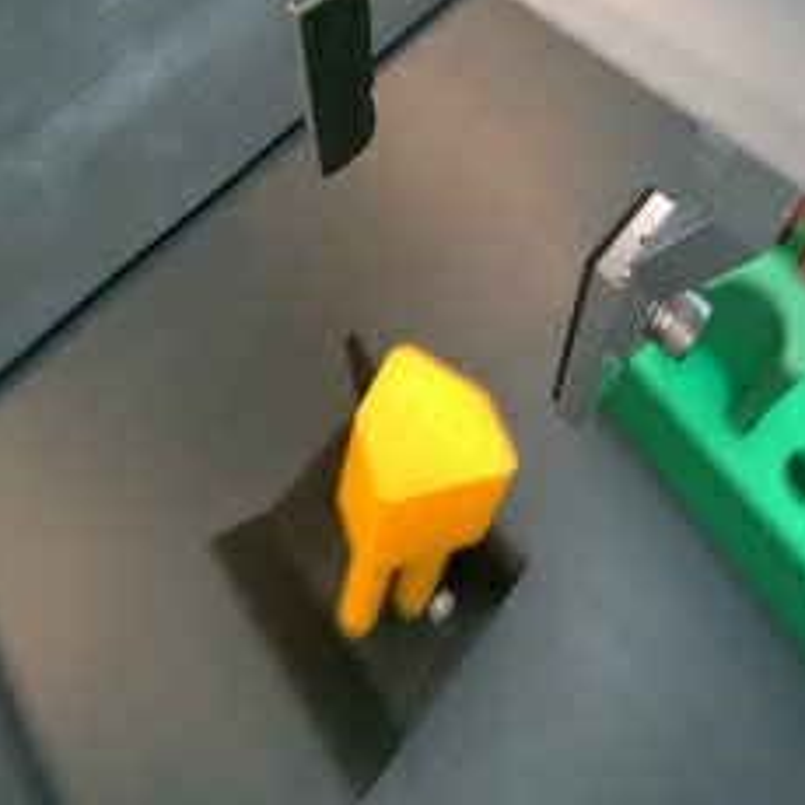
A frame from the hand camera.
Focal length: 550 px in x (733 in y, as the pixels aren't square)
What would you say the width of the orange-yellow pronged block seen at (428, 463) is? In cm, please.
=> 6.4
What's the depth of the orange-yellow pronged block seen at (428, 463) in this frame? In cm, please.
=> 21.4
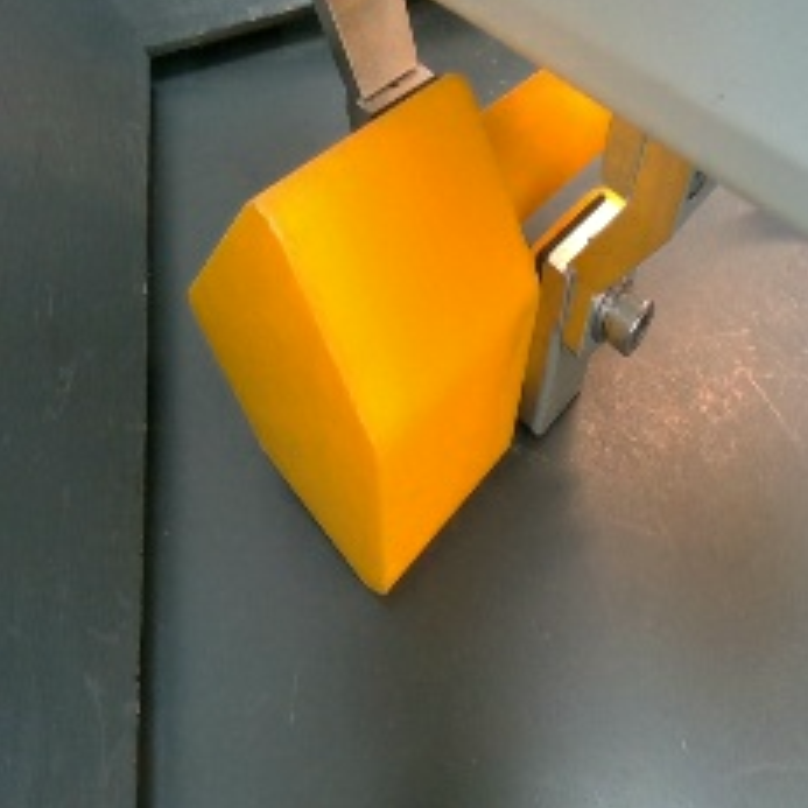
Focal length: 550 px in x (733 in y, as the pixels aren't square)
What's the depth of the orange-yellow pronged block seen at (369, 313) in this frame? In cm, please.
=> 9.4
